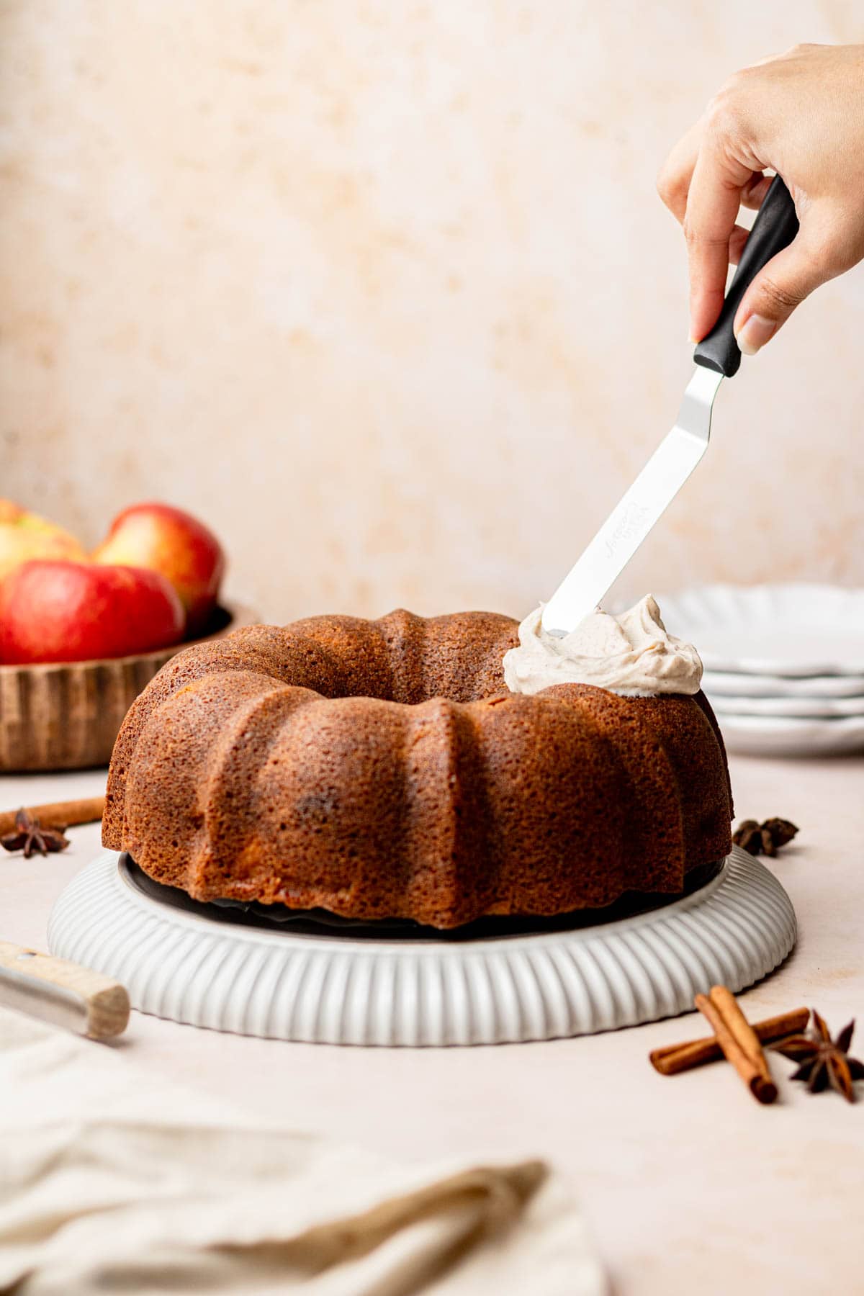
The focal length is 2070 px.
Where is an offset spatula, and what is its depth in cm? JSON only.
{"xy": [679, 440], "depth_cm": 86.5}
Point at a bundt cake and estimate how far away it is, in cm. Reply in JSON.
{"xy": [410, 777], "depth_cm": 74.6}
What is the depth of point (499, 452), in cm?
146.6
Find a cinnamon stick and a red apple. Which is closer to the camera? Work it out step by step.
Cinnamon stick: pixel (713, 1049), depth ≈ 71.3 cm
Red apple: pixel (170, 555), depth ≈ 118.4 cm
Comparison: 71.3 < 118.4
Answer: cinnamon stick
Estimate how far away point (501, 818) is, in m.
0.747
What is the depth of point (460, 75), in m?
1.403
